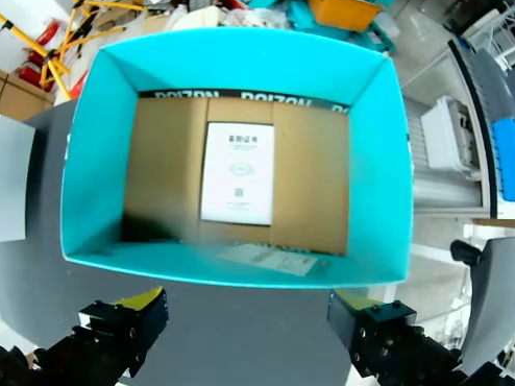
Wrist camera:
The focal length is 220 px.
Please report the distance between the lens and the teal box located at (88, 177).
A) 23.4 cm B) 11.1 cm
A)
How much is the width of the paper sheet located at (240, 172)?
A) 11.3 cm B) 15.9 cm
A)
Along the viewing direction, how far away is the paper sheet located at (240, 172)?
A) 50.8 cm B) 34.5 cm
B)
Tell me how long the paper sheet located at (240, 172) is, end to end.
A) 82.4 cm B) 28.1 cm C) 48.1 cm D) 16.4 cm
D)
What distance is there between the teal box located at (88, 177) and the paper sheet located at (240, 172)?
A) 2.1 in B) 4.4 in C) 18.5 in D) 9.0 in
D)
